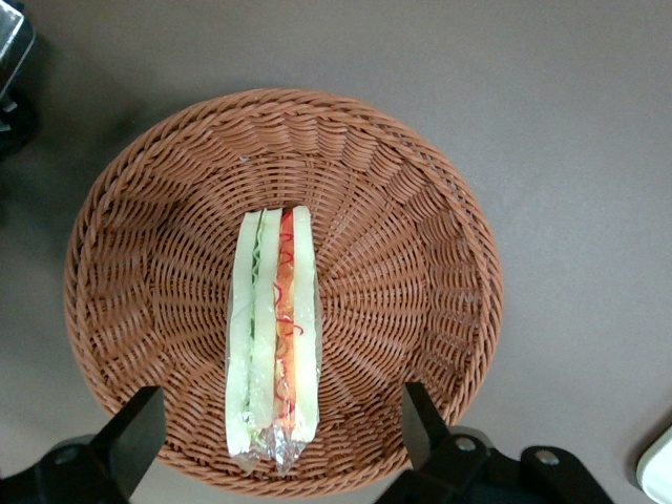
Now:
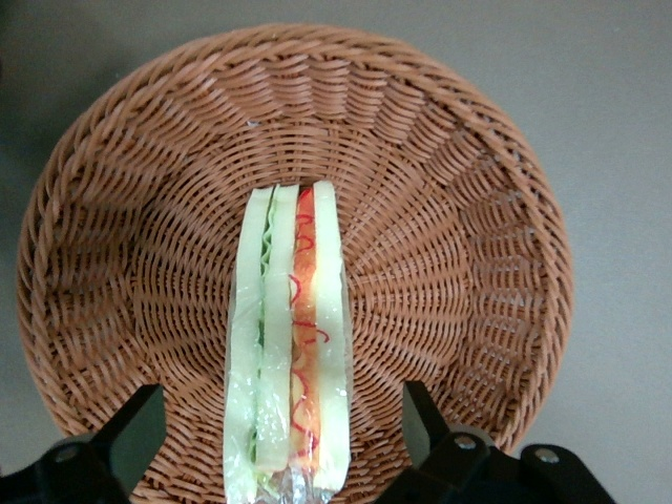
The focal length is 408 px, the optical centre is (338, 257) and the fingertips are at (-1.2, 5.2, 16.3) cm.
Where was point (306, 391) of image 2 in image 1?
[285, 371]
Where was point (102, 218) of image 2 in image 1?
[127, 239]
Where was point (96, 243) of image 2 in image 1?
[122, 258]
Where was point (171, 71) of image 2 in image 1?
[178, 128]
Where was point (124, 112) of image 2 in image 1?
[143, 160]
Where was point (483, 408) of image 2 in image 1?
[438, 385]
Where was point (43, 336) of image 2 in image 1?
[85, 333]
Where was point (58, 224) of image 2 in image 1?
[94, 246]
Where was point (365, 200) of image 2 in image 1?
[337, 218]
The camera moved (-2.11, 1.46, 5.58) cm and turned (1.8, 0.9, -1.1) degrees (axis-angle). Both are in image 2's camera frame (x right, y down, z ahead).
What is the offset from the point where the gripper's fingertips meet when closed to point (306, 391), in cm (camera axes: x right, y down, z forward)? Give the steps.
In image 1: (285, 371)
Lens distortion: small
Without the rotation = (285, 371) rotated by (-1.8, -0.9, 1.1) degrees = (276, 384)
Parallax in x = 276 - 306 = -30 px
Pixels from centre = 276 - 338 = -62 px
Depth = (focal length · move right - pixels from centre · move ahead) / parallax = (408 · (-2.11) - (-62) · 5.58) / (-30) = (-860.88 - (-345.96)) / (-30) = -514.92 / (-30) = 17.2 cm
Right of the camera = (x - centre x) · depth / focal length = (306 - 338) · 17.2 / 408 = -1.3 cm
Down from the camera = (y - centre y) · depth / focal length = (391 - 257) · 17.2 / 408 = 5.6 cm
From the fingertips = (right, down, depth) - fingertips = (-1.3, 5.6, 17.2) - (-1.2, 5.2, 16.3) = (-0.1, 0.4, 0.9) cm
Between the fingers? maybe
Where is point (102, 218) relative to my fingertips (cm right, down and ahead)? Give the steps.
In image 1: (127, 239)
Lens distortion: small
Without the rotation = (127, 239) rotated by (-1.8, -0.9, 1.1) degrees = (119, 248)
Parallax in y = 248 - 218 = 30 px
Pixels from centre = 248 - 257 = -9 px
Depth = (focal length · move down - pixels from centre · move ahead) / parallax = (408 · 1.46 - (-9) · 5.58) / 30 = (595.68 - (-50.22)) / 30 = 645.9 / 30 = 21.5 cm
Right of the camera ≈ -12.6 cm
Down from the camera ≈ -2.0 cm
From the fingertips = (right, down, depth) - fingertips = (-12.6, -2.0, 21.5) - (-1.2, 5.2, 16.3) = (-11.4, -7.2, 5.2) cm
Between the fingers? no
